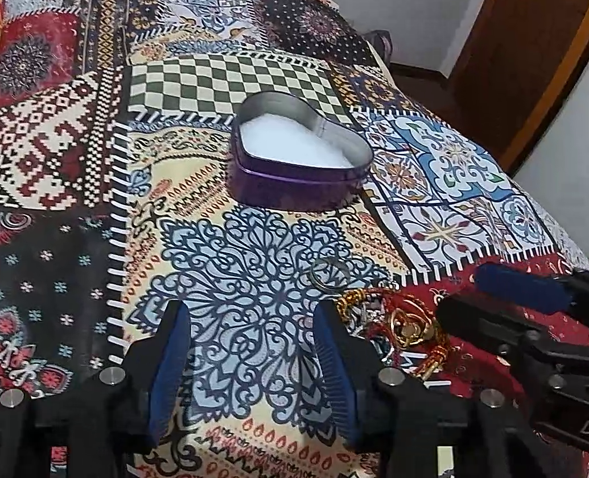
Question: Find the distance between the bedspread at pixel (23,253) and the camera.
Answer: 14.7 centimetres

Question: Checking: how far is the heart-shaped tin at pixel (297,152) from my camera right now?
Answer: 23.1 centimetres

Question: Nearer to camera: the point at (71,294), or the point at (299,123)?
Answer: the point at (71,294)

Question: Which of these two is further from the camera: the point at (460,96), the point at (3,243)?
Answer: the point at (460,96)

